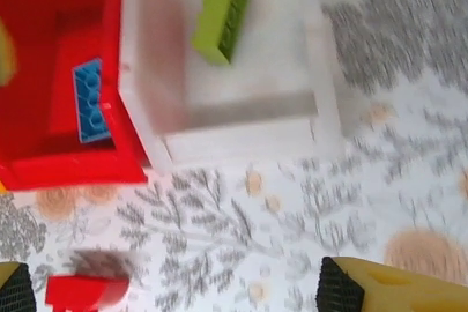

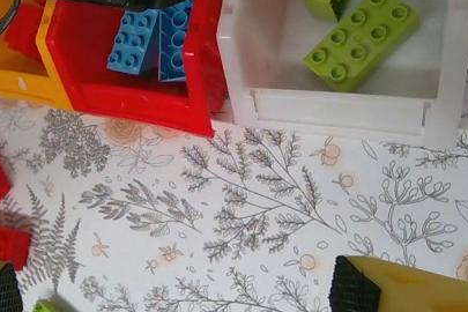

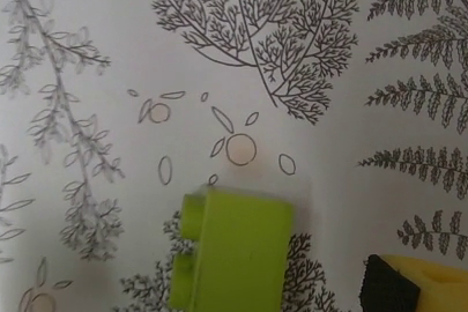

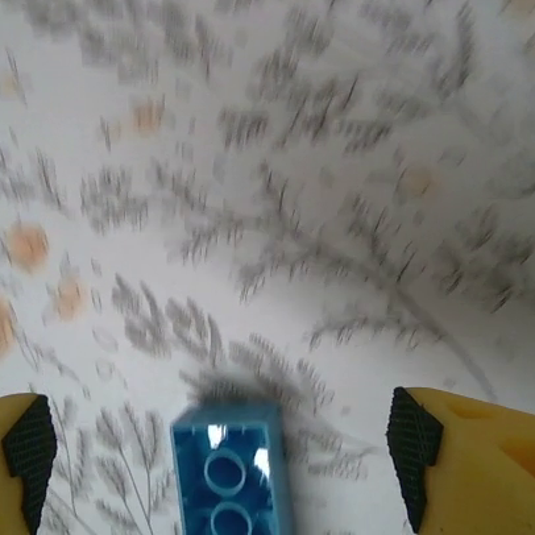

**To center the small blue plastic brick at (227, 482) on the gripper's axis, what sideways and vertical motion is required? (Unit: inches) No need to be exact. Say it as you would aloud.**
right by zero inches and down by three inches

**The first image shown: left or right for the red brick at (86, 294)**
left

